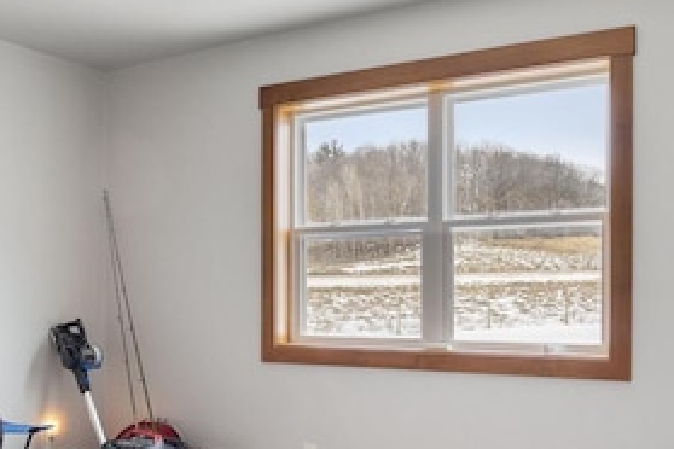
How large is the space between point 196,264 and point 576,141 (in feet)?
6.94

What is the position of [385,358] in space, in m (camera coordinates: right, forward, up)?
(0.23, 3.88, -0.65)

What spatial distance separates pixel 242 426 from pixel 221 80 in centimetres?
188

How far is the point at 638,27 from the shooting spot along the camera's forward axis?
11.0 feet

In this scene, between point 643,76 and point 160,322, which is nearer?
point 643,76

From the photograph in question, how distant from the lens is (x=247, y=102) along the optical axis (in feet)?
14.4

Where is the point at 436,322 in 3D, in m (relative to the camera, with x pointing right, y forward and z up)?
(0.47, 3.86, -0.47)

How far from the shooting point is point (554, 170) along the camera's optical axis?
363 cm

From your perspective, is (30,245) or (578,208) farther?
(30,245)

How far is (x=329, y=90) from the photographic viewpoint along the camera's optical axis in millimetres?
4123

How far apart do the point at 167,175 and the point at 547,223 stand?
7.14 feet

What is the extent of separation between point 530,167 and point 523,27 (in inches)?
24.0

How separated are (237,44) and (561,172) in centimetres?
189

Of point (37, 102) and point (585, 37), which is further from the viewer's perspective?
point (37, 102)

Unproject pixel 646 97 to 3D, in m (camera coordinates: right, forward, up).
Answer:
(1.24, 3.32, 0.50)

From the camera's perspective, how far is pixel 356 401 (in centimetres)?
396

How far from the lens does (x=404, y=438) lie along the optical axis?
3803 mm

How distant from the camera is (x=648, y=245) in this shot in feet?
10.8

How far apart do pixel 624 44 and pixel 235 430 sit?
2677 mm

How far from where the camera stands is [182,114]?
463 cm

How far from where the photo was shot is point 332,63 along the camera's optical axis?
4.16m
